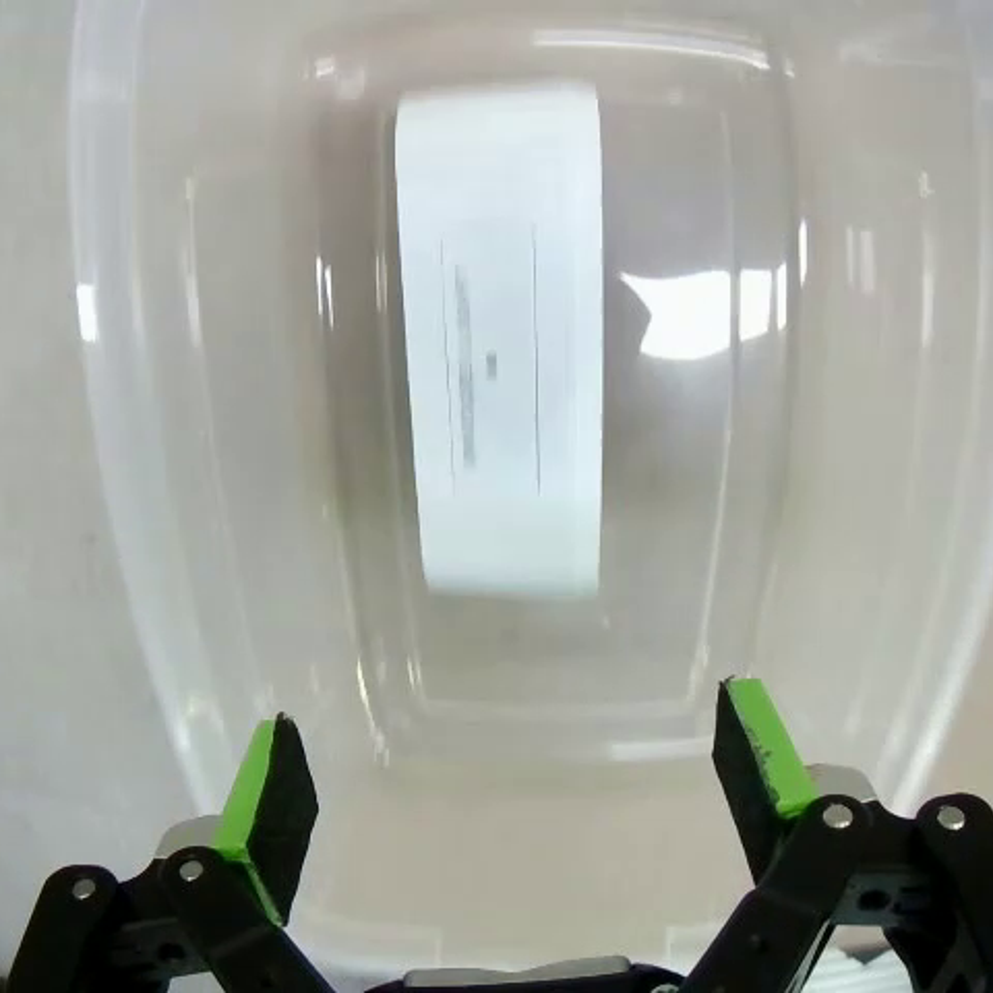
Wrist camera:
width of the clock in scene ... 4.7 cm
